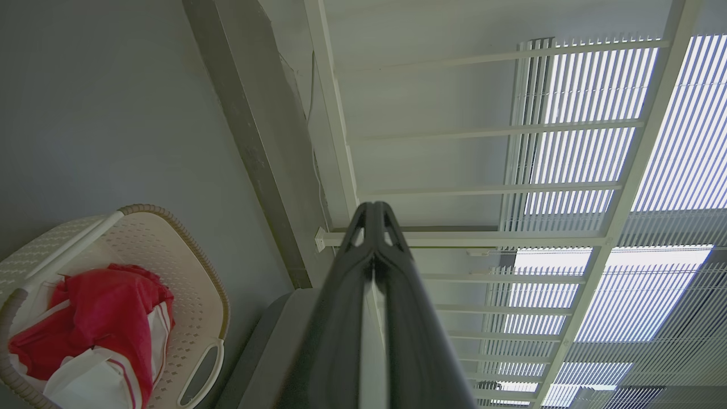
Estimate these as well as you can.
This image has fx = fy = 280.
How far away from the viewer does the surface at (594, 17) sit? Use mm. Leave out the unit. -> 672
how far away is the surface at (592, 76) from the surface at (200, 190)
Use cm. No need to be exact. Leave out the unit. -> 102
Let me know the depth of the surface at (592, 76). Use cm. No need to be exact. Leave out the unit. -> 72
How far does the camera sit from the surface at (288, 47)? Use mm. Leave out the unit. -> 837
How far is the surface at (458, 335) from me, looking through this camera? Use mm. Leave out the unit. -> 1241
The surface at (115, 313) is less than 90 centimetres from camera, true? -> Yep
